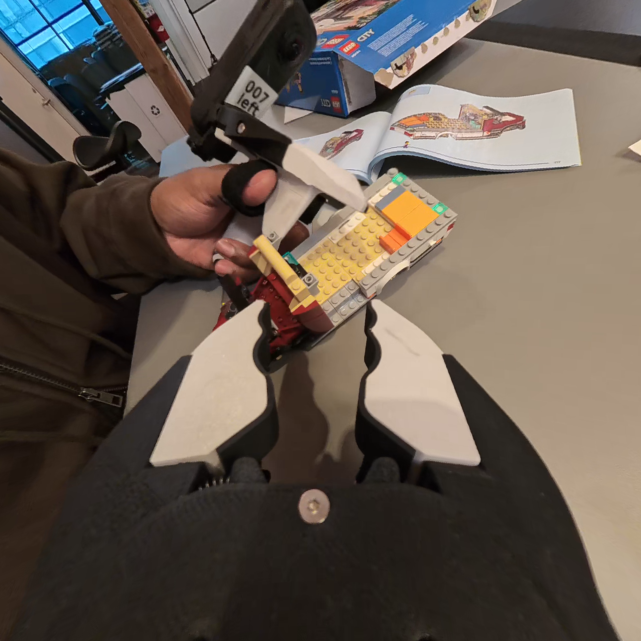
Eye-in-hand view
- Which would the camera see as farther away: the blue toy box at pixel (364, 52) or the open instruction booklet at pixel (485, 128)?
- Depth comparison of the blue toy box at pixel (364, 52) and the open instruction booklet at pixel (485, 128): the farther is the blue toy box.
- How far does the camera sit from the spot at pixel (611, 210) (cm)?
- The image puts the spot at pixel (611, 210) at a depth of 19.0cm.
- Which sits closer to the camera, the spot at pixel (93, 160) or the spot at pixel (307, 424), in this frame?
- When the spot at pixel (93, 160) and the spot at pixel (307, 424) are compared by distance to the camera, the closer is the spot at pixel (307, 424).
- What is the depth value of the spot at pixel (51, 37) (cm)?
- The camera is separated from the spot at pixel (51, 37) by 326.9cm.
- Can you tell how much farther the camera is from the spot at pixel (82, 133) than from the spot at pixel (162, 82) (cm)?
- The depth gap between the spot at pixel (162, 82) and the farther spot at pixel (82, 133) is 86.2cm.
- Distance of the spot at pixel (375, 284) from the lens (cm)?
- Along the camera's viewing axis, the spot at pixel (375, 284) is 17.9cm out.
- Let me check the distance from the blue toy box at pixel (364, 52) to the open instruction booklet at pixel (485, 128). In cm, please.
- The distance from the blue toy box at pixel (364, 52) to the open instruction booklet at pixel (485, 128) is 18.5cm.
